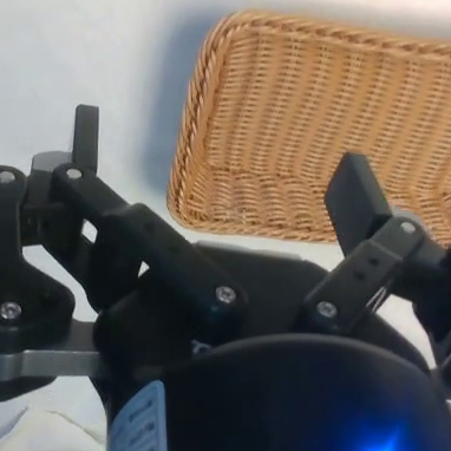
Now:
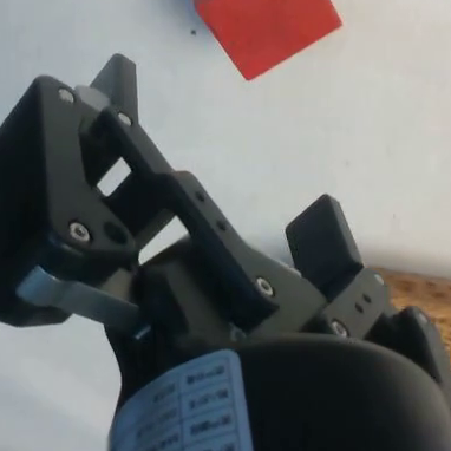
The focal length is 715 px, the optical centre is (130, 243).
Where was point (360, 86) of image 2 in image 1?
out of view
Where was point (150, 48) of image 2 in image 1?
out of view
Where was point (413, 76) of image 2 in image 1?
out of view
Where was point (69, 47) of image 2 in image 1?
out of view
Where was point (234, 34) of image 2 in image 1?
out of view
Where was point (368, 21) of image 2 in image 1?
out of view
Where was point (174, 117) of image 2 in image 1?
out of view
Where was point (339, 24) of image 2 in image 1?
out of view
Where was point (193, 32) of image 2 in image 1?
out of view
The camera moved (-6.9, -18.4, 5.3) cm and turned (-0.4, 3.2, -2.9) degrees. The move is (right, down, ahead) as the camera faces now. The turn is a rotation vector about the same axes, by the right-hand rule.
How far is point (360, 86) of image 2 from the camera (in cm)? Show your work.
Match in image 1: out of view, so can't triangulate
Depth ≈ 40.2 cm
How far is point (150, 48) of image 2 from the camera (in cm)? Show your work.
Match in image 1: out of view, so can't triangulate
Depth ≈ 38.6 cm
